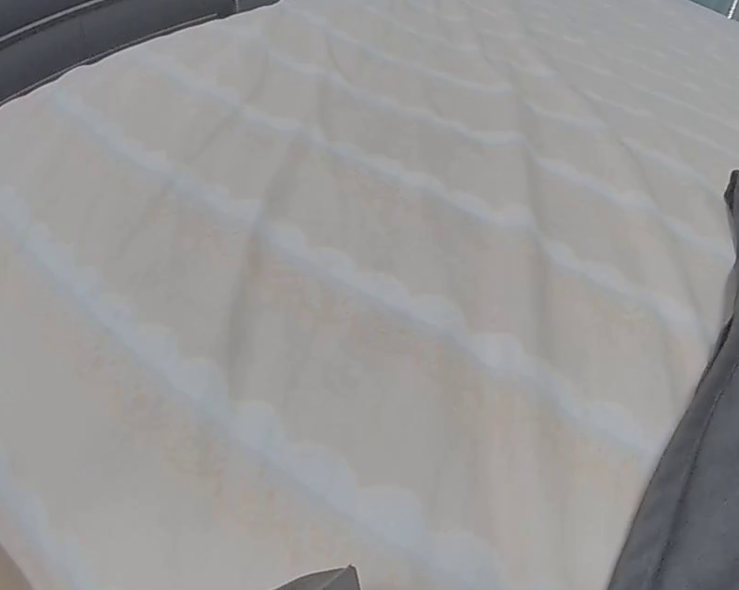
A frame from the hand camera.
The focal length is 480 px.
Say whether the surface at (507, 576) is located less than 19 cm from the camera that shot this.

yes

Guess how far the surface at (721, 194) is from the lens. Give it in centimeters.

27.7 cm

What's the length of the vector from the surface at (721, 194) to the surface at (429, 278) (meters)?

0.232 m

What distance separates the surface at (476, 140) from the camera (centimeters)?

31.0 cm

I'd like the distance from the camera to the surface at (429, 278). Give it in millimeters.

218 mm

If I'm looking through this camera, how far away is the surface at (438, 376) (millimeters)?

181 mm

